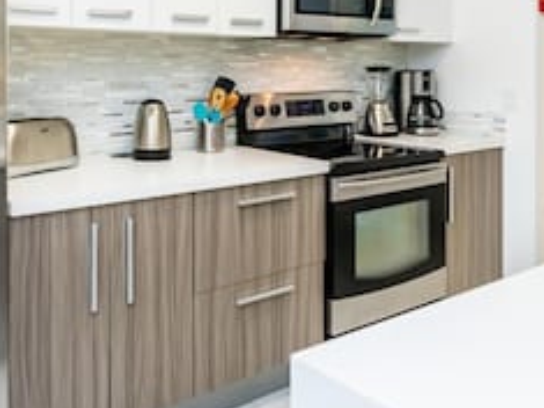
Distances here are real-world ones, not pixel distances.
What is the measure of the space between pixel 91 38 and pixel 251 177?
2.86ft

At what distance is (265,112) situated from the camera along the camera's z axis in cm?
287

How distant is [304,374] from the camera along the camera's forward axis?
0.90 meters

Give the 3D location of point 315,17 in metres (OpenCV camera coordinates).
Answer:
(0.18, -0.81, 2.69)

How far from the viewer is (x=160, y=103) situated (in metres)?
2.49

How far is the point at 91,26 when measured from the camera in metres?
2.08

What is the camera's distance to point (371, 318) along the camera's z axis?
2.72 m

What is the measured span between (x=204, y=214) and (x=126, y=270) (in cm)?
31

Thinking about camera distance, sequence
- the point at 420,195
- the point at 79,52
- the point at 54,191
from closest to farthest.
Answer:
the point at 54,191, the point at 79,52, the point at 420,195

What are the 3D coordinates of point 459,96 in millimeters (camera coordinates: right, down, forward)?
(998, -602, 3511)

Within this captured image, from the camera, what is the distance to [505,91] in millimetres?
3292

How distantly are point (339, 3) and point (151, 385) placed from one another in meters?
1.75

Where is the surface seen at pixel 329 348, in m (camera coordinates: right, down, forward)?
(0.08, 0.19, 0.96)

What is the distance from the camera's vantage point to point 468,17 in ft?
11.1

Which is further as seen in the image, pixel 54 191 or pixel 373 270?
pixel 373 270

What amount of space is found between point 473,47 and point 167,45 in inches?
66.5

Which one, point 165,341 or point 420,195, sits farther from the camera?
point 420,195

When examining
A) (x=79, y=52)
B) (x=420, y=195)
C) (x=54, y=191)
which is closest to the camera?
(x=54, y=191)

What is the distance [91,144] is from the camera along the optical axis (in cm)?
248

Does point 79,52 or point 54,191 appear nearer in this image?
point 54,191

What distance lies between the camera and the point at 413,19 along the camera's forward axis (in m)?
3.23

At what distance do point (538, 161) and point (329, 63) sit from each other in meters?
1.11

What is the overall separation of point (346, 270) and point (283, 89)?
98 cm
